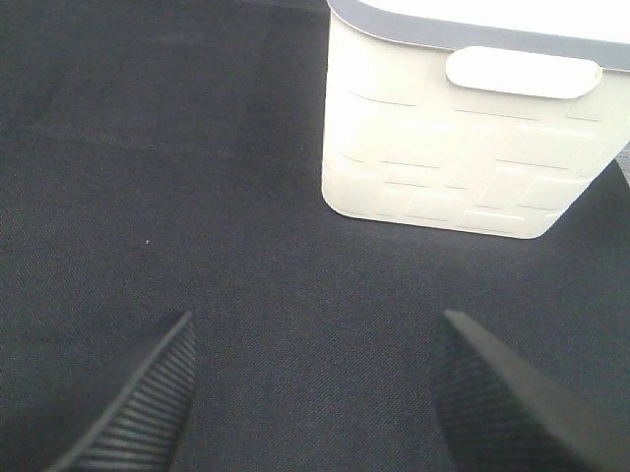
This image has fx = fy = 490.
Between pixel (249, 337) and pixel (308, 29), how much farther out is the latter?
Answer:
273 millimeters
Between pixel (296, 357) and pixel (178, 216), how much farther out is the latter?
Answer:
70 millimeters
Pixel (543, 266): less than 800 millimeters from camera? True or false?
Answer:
True
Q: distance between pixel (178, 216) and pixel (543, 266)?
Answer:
325 millimeters
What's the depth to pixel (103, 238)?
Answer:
415 millimeters
